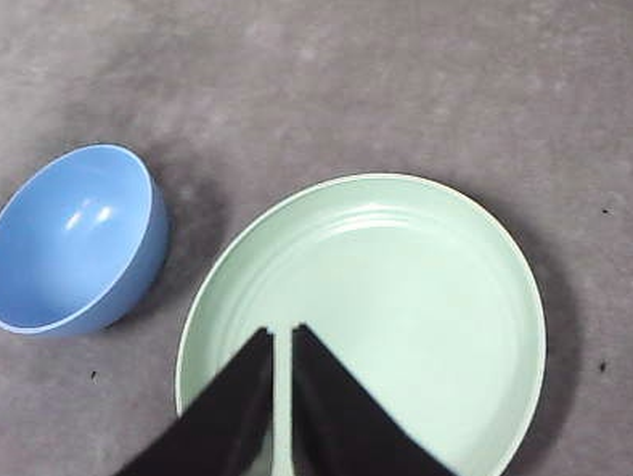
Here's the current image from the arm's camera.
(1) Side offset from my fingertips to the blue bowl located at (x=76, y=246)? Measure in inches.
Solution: 5.8 left
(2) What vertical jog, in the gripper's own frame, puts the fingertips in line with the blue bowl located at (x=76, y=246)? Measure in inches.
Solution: 6.5 down
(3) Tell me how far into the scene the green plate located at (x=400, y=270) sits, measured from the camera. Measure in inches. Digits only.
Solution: 16.0
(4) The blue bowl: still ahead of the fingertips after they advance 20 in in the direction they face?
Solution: no
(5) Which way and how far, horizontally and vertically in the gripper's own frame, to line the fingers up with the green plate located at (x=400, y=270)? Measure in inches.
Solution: 2.7 right / 4.9 down
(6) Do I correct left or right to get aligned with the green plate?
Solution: right
